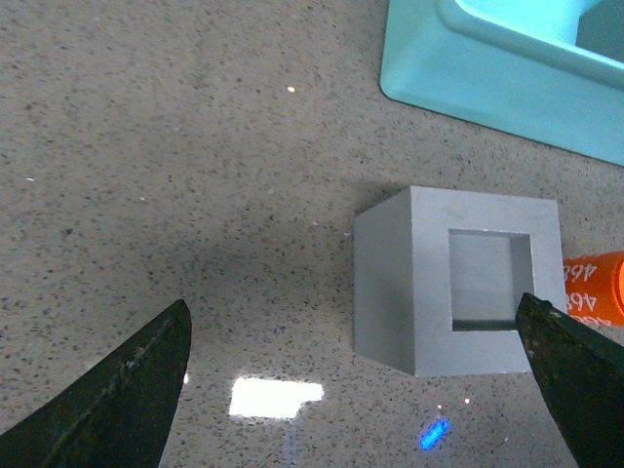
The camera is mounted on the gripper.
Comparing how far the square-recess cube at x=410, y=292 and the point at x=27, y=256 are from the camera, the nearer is the square-recess cube at x=410, y=292.
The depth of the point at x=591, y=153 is 31.9 cm.
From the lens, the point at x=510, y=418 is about 27.3 cm away.
